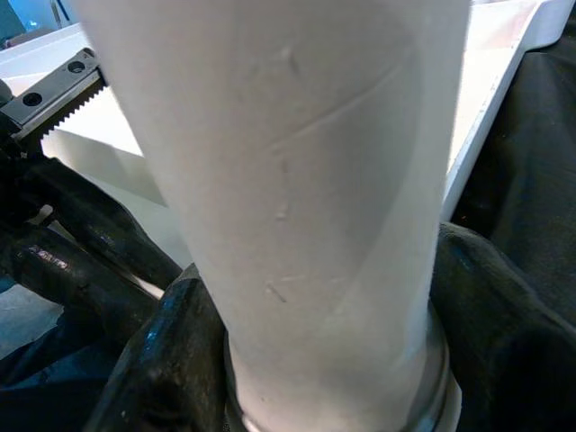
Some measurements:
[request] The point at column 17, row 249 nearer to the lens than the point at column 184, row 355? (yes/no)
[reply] No
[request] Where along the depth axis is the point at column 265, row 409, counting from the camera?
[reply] 6.4 centimeters
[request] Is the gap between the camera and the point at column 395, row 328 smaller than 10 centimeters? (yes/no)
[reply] Yes
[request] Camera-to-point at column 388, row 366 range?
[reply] 5.9 centimeters
